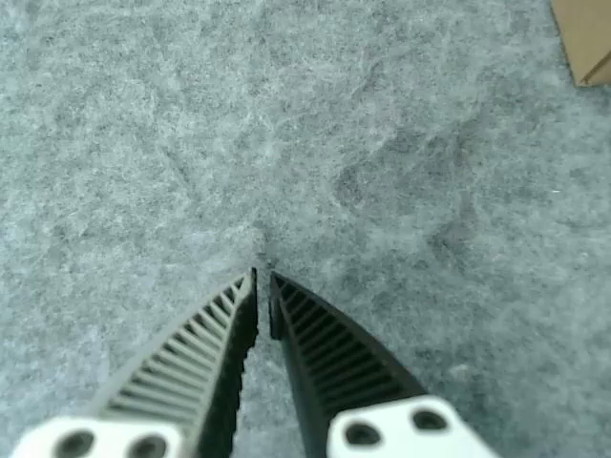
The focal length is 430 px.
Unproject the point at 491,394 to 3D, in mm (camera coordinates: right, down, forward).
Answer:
(59, 51, 137)

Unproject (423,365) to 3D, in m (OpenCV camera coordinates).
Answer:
(0.039, 0.043, 0.140)

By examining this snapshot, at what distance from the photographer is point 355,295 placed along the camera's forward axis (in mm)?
146

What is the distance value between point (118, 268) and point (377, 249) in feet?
0.30

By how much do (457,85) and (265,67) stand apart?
0.07 m

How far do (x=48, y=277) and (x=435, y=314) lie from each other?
5.31 inches

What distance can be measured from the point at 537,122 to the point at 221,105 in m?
0.12

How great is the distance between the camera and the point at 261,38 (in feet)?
0.56

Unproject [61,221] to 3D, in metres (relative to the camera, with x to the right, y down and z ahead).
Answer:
(-0.088, -0.004, 0.157)

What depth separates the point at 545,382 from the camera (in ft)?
0.45

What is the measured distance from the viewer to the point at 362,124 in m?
0.16

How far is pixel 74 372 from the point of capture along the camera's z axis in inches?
5.71

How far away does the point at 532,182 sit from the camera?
0.15 m

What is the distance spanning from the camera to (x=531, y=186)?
15.3 cm

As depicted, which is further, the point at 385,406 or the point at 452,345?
the point at 452,345

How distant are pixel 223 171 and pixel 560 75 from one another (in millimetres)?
131

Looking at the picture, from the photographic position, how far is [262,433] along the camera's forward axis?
13.8cm

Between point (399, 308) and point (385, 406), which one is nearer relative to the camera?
point (385, 406)

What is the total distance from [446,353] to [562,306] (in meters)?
0.04

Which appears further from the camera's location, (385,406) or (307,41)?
(307,41)

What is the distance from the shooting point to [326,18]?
0.17 m
